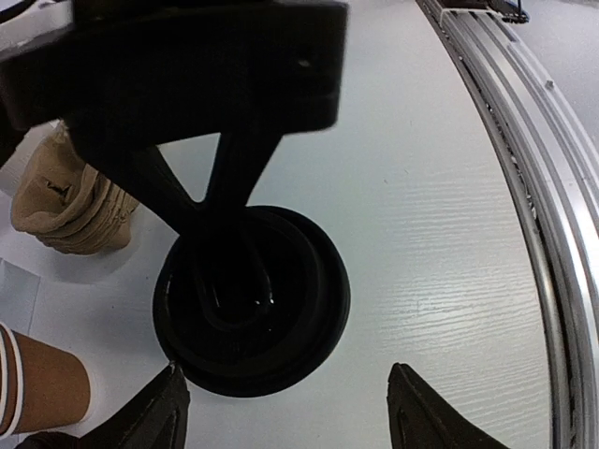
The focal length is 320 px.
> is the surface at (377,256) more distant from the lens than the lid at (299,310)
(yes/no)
yes
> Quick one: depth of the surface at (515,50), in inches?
Approximately 11.3 inches.
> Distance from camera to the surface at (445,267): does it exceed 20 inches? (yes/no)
no
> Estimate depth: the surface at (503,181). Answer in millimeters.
It's roughly 232 millimeters from the lens.
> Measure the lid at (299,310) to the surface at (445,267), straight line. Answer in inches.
That's roughly 5.8 inches.
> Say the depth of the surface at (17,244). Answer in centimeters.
30.9 centimeters or so.
